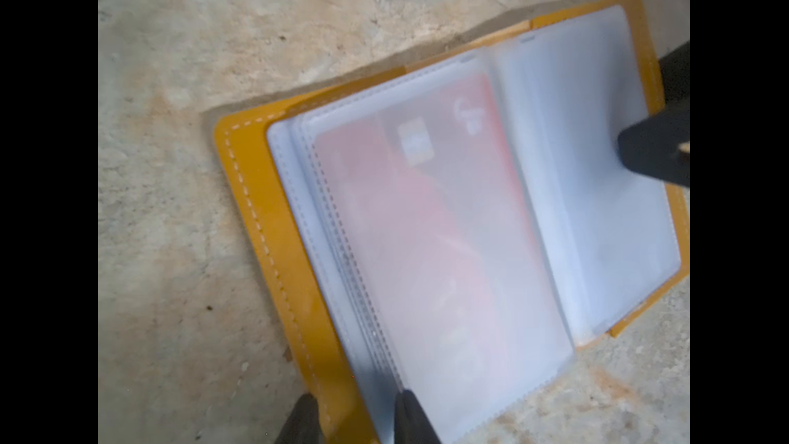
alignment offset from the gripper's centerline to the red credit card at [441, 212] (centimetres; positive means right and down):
[2.6, -4.3]
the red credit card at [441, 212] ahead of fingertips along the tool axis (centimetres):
2.7
